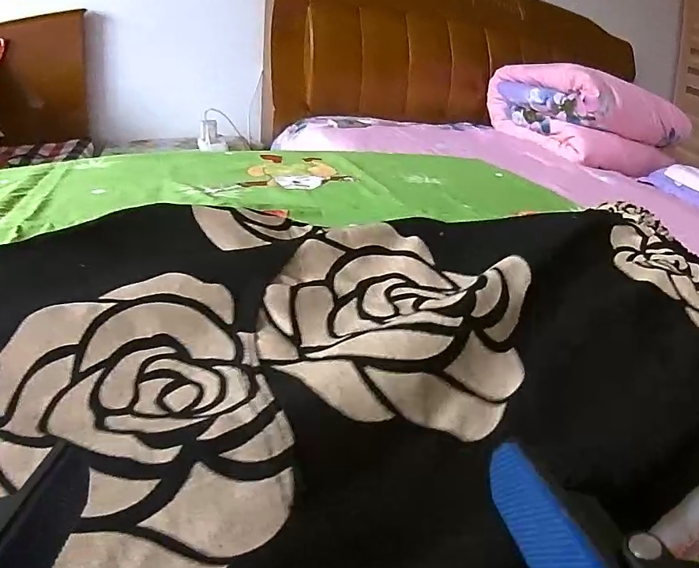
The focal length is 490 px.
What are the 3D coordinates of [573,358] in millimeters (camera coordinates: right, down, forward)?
(103, 32, 206)

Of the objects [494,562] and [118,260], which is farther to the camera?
[118,260]

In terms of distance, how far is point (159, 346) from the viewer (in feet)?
0.628

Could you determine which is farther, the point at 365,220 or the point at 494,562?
the point at 365,220

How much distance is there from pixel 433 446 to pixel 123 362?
4.87 inches

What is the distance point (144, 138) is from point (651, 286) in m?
1.648

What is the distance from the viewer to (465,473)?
143 millimetres

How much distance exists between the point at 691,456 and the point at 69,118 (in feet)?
5.735

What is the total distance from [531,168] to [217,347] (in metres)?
1.154

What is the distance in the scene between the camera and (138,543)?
0.110m

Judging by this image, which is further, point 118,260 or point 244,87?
point 244,87

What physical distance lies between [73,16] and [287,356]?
1.626 metres

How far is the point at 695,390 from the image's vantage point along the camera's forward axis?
190 millimetres

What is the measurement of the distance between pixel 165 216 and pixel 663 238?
1.178ft

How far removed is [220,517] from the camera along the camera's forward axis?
12.0 cm

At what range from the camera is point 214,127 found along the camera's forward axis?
1.435 metres

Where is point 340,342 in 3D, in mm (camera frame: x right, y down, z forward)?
(-3, 23, 196)

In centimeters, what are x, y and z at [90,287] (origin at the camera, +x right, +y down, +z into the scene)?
(-12.8, 0.0, 21.9)

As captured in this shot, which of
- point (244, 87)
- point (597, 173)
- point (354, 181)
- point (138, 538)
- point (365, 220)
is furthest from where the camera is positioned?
point (244, 87)

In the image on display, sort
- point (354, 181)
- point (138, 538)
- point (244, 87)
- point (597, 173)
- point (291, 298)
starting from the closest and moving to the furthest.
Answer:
point (138, 538) → point (291, 298) → point (354, 181) → point (597, 173) → point (244, 87)

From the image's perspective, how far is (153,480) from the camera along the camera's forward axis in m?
0.127

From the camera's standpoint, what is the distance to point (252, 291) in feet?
0.761

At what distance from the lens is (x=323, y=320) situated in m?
0.221
